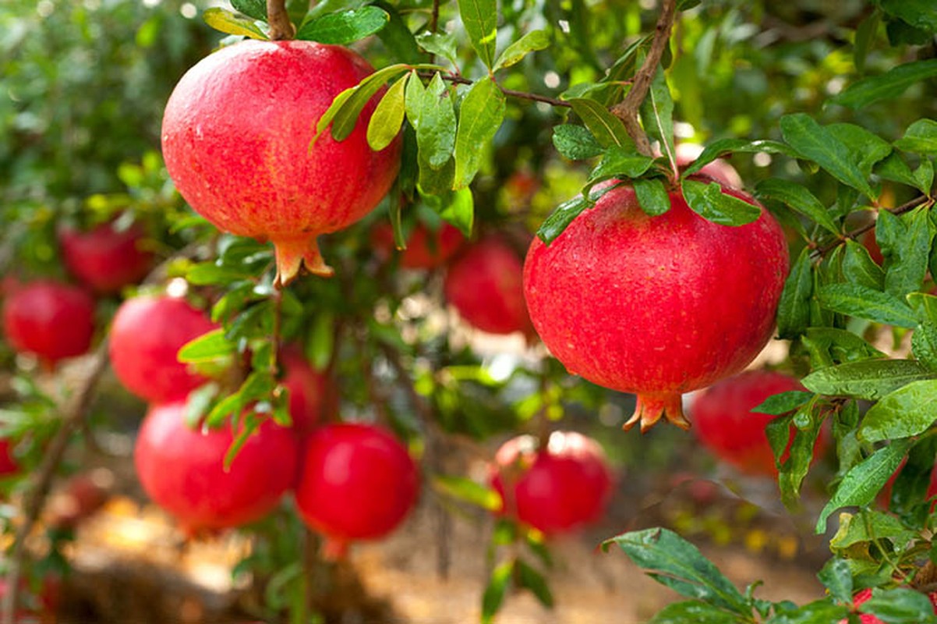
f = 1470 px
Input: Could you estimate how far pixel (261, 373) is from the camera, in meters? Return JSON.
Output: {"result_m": 0.712}
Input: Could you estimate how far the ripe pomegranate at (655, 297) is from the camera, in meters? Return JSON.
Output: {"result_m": 0.546}
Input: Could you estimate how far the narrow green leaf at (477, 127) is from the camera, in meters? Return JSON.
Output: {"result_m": 0.549}
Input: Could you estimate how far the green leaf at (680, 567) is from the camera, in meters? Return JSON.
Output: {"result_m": 0.530}
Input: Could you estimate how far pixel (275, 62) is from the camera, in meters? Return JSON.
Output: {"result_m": 0.572}
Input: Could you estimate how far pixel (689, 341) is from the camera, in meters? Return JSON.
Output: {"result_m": 0.553}
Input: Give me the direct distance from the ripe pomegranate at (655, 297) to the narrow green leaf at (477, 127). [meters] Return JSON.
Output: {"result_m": 0.092}
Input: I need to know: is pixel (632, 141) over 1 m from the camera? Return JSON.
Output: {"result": false}
